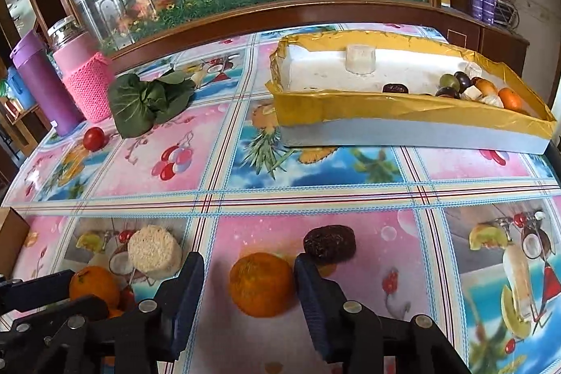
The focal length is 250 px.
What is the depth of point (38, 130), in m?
1.505
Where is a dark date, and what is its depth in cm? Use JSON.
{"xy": [329, 244], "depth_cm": 12.0}
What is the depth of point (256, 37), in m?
0.355
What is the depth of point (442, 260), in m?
0.104
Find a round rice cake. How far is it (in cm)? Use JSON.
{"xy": [154, 248], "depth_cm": 13.2}
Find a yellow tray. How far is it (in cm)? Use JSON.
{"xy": [405, 118], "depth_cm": 13.7}
